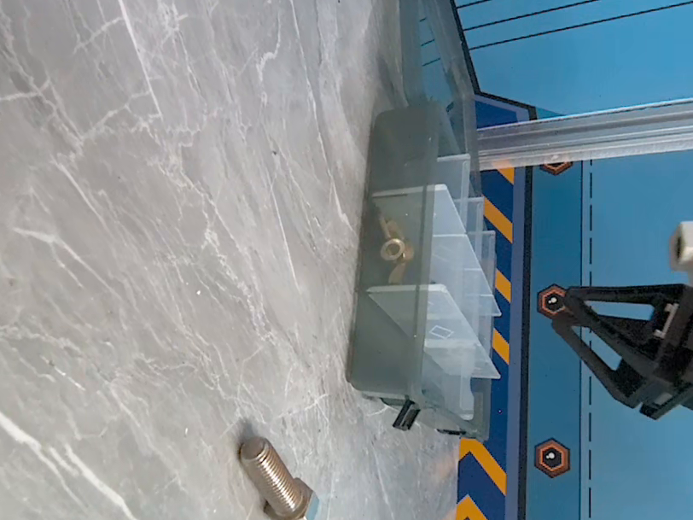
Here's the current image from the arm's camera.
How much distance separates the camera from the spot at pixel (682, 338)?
0.416 m
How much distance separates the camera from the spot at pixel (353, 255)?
0.394 m
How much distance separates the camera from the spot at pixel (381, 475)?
0.438 m
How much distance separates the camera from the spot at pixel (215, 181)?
0.244 m
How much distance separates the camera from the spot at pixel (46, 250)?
0.162 m
